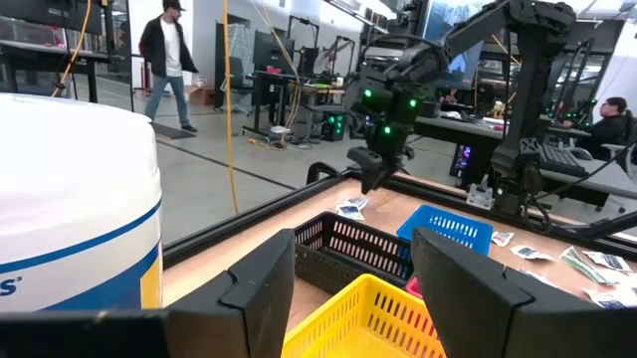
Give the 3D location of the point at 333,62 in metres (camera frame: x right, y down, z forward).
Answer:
(0.180, -1.695, 4.525)

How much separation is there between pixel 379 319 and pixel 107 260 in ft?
0.870

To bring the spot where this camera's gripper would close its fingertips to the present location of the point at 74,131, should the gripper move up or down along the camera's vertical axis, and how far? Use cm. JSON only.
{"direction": "up", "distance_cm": 3.7}

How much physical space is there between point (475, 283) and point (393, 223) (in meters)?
0.544

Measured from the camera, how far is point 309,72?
4400 millimetres

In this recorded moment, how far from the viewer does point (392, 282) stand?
0.392m

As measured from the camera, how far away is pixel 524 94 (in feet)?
2.010

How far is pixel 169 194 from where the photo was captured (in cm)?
244.6

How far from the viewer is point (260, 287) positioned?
67mm

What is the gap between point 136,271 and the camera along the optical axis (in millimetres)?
131

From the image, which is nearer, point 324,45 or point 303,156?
point 303,156

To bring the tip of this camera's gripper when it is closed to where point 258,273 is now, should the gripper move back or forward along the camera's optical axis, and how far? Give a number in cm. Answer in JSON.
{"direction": "back", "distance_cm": 3.7}

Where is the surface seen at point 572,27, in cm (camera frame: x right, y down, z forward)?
(43.2, -26.7, 54.7)

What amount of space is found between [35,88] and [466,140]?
274.1cm

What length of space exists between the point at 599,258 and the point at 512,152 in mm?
239

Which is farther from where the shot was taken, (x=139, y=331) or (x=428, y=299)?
(x=428, y=299)

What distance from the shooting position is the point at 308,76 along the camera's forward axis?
14.451 feet

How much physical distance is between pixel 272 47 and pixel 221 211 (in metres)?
2.758

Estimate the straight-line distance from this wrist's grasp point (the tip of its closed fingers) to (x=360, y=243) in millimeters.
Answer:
343

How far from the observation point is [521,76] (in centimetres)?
60.8

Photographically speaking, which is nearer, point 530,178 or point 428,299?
point 428,299

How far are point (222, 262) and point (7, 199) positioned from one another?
33.2 centimetres

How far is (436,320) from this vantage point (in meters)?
0.088

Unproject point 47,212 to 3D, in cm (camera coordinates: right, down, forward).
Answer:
(-8.6, 0.9, 10.0)

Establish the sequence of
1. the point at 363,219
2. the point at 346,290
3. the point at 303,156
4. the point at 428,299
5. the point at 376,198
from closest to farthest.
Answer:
the point at 428,299 < the point at 346,290 < the point at 363,219 < the point at 376,198 < the point at 303,156

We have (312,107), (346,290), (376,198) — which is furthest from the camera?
(312,107)

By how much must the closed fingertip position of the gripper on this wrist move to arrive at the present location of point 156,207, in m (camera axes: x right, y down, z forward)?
(-0.084, -0.008, 0.036)
